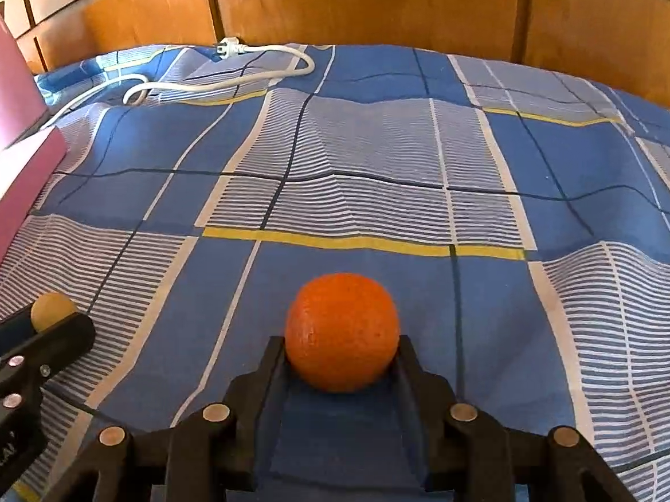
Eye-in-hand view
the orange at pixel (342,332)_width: 3.5 cm
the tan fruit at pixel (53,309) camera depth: 11.8 cm
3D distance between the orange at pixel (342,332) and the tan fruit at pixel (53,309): 13.1 cm
